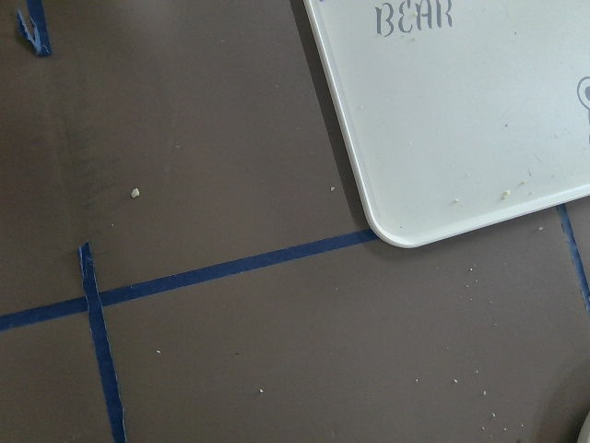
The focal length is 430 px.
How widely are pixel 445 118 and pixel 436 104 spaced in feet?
0.047

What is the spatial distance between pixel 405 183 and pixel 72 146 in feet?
0.827

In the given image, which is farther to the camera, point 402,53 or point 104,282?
point 402,53

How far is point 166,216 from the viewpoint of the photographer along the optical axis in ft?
1.002

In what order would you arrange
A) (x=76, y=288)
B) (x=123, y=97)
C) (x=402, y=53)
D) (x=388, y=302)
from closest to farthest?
(x=76, y=288) < (x=123, y=97) < (x=388, y=302) < (x=402, y=53)

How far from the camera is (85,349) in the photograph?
0.921 ft

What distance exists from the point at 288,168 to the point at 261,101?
56 millimetres

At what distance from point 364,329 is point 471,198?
0.478ft

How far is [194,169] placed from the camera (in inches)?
12.39

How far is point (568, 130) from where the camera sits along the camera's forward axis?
405 millimetres

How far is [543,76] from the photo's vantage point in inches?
16.01

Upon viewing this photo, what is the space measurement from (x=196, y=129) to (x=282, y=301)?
142mm

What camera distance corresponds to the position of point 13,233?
280 millimetres

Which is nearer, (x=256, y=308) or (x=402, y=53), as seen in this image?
(x=256, y=308)

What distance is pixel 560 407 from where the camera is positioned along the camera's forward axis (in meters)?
0.362

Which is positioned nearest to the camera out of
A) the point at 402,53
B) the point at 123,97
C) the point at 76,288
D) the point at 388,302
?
the point at 76,288

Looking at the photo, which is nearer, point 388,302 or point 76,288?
point 76,288

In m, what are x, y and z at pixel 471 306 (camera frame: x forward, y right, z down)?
(0.355, 0.146, 0.068)

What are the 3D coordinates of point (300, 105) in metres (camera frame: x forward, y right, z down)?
(0.342, 0.004, -0.094)

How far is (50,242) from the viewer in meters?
0.284

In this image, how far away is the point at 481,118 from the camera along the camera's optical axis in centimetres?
38.2

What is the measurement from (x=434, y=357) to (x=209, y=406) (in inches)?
6.95

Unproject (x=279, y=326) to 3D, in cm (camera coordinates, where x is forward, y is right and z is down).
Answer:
(31.4, -1.1, 7.5)
